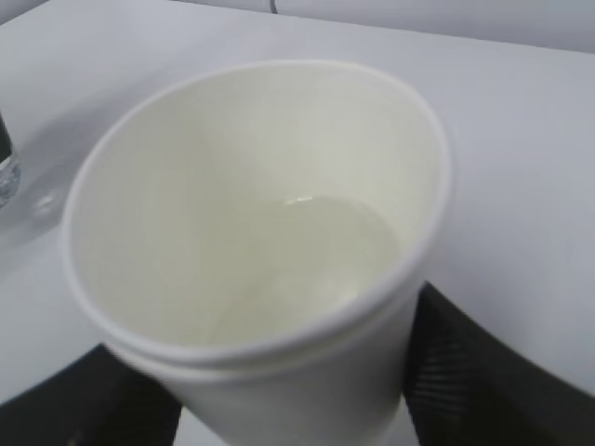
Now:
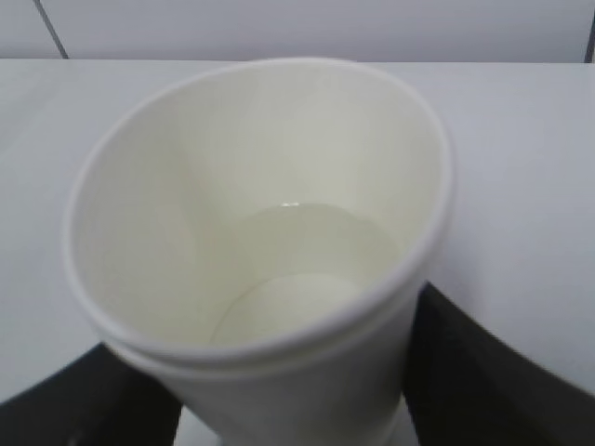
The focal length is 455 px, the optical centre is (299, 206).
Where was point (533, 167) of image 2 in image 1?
out of view
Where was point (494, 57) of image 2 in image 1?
out of view
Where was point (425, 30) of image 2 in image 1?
out of view
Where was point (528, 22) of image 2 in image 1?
out of view
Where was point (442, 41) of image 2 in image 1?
out of view
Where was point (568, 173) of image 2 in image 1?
out of view
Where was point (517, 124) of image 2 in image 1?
out of view
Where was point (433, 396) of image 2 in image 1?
on the gripper
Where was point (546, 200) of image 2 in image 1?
out of view
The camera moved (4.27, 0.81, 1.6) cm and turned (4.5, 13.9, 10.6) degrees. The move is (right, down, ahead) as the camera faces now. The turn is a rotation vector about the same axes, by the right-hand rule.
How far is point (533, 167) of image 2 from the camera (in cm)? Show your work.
In image 1: out of view, so can't triangulate
Depth: about 19.6 cm
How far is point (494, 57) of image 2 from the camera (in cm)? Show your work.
In image 1: out of view, so can't triangulate
Depth: about 27.7 cm
